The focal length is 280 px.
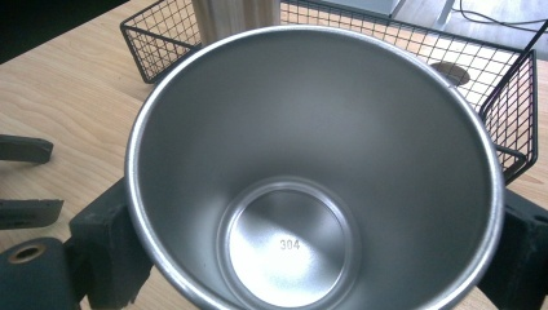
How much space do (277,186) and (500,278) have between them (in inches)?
3.08

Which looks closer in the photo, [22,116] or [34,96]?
[22,116]

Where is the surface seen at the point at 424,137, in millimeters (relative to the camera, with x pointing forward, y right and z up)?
(83, 45, 5)

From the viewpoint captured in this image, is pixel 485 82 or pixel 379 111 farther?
pixel 485 82

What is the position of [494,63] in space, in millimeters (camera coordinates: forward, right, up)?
(364, 288, 118)

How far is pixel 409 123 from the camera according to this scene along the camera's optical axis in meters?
0.086

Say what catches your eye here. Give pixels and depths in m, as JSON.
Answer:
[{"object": "steel cup", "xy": [310, 169], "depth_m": 0.117}]

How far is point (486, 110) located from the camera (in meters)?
0.304

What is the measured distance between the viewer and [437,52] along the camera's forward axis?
0.383m

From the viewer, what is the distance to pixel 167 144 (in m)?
0.077

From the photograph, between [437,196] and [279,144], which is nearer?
[437,196]

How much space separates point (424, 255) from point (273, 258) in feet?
0.170

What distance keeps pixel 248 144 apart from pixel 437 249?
0.218 feet

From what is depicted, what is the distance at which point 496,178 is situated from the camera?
0.064m

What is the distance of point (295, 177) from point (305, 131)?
0.98 inches

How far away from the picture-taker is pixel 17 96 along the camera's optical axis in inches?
13.90

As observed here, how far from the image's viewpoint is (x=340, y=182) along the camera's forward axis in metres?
0.112

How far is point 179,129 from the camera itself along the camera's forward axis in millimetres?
81
